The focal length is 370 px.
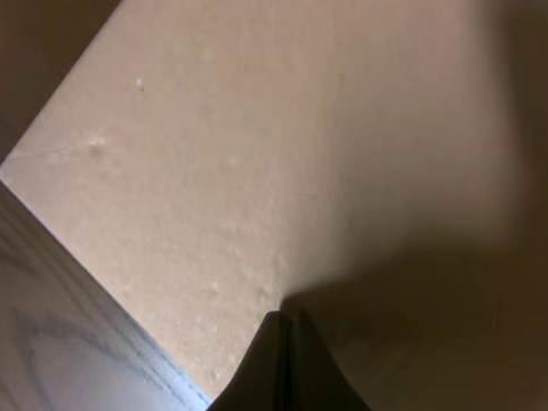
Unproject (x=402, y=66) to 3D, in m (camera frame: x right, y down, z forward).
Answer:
(0.031, -0.034, 0.088)

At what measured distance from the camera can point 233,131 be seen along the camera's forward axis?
3.84 inches

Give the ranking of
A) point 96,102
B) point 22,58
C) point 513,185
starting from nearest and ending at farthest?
point 513,185 < point 96,102 < point 22,58

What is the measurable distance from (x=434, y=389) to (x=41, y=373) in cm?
24.6

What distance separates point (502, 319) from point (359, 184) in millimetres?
45

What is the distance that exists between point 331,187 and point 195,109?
42 millimetres

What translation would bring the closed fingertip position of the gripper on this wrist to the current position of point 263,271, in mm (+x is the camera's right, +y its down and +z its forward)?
(-6, -17, 1)

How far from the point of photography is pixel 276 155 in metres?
0.095

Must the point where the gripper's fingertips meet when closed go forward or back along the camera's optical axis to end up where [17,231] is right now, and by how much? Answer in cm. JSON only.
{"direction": "forward", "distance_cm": 14.3}

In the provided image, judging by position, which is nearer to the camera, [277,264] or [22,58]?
[277,264]

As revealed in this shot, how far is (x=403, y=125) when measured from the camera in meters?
0.088

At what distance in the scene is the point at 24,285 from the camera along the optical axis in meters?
0.238

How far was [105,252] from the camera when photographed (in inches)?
4.24

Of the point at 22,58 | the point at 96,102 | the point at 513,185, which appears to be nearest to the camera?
the point at 513,185

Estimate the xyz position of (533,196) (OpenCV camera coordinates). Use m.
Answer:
(0.058, -0.002, 0.081)

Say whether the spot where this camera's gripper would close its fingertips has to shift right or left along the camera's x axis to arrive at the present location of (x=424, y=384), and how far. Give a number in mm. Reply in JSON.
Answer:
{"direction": "right", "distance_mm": 33}

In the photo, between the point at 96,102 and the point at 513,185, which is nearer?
the point at 513,185

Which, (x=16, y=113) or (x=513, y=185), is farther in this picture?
(x=16, y=113)

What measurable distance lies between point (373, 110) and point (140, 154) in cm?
6.4

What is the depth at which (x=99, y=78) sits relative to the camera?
4.22 inches

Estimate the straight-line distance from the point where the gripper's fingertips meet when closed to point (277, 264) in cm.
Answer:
1.9

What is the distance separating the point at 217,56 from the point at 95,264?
6.8 cm

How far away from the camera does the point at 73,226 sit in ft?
0.360

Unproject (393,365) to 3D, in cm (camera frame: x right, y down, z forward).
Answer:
(2.9, 3.9, 8.8)

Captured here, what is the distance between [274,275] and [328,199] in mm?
24

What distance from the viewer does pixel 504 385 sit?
8.2 centimetres

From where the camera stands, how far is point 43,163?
11.1cm
